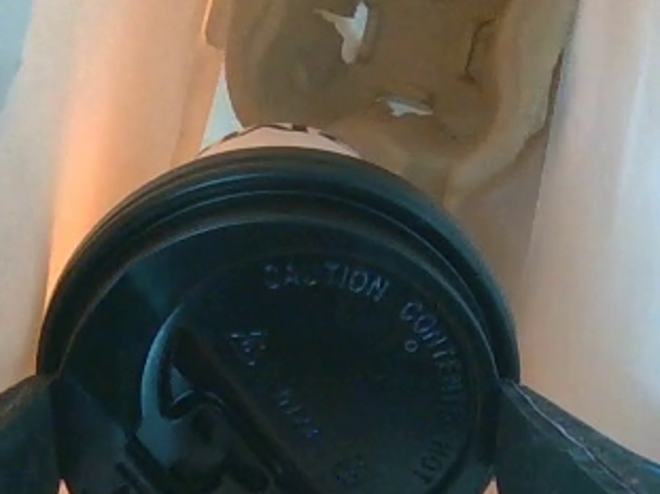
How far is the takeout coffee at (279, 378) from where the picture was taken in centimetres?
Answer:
13.8 centimeters
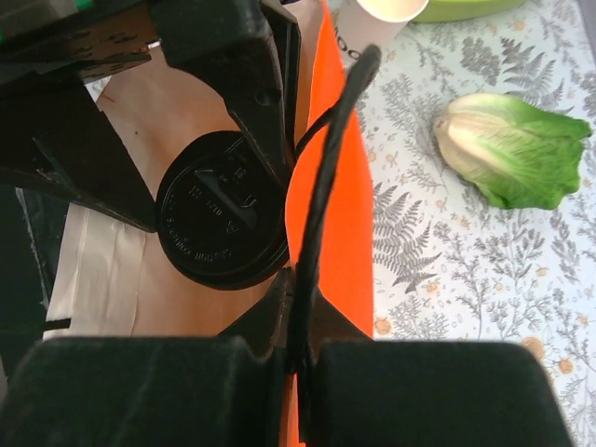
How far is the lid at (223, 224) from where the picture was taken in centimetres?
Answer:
18.9 centimeters
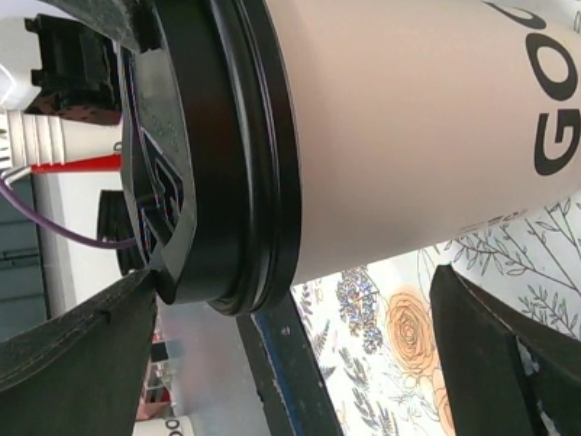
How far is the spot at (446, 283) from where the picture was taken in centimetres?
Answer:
13.9 centimeters
